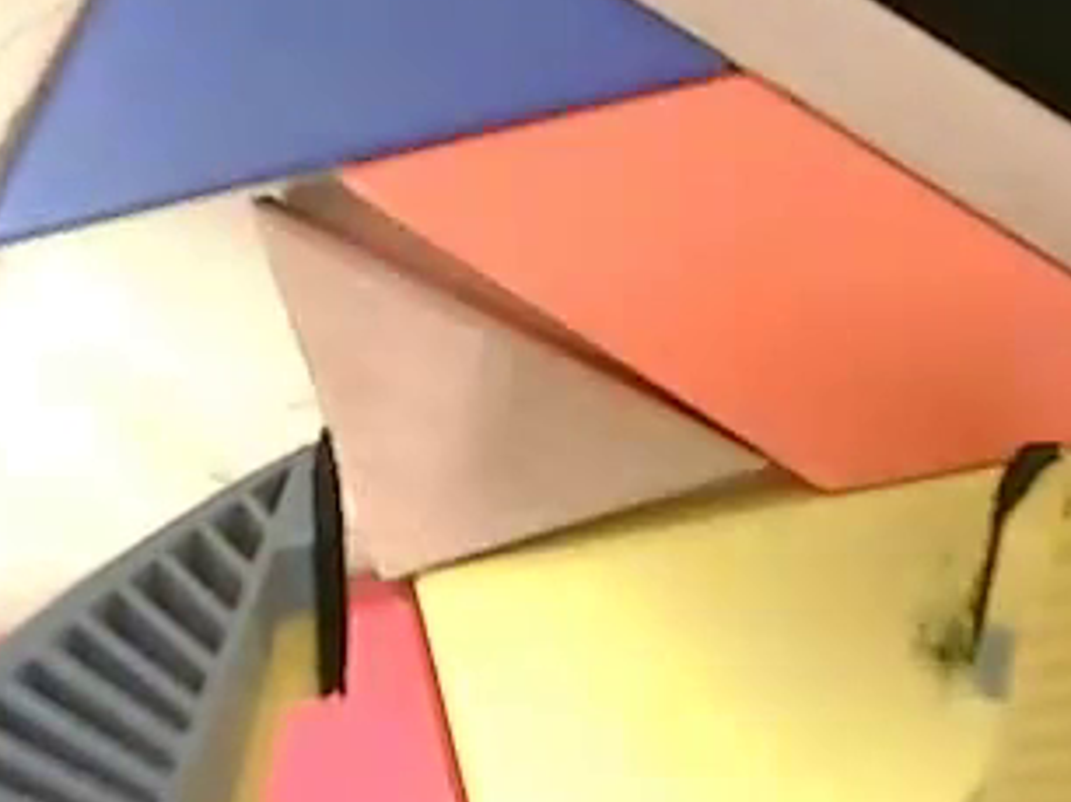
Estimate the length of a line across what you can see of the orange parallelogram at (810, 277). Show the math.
True size ≈ 2.7 cm
Edges: (724, 432), (880, 155)
Apparent size = √((880 − 724)² + (432 − 155)²) = 318 px
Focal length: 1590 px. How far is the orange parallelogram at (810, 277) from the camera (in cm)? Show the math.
Depth = focal length × true size ÷ apparent size = 1590 × 2.7 ÷ 318 = 13.5 cm
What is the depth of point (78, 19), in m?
0.14
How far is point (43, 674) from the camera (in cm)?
9.8
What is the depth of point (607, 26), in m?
0.14
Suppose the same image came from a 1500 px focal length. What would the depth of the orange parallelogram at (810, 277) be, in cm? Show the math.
Depth = focal length × true size ÷ apparent size = 1500 × 2.7 ÷ 318 = 12.7 cm
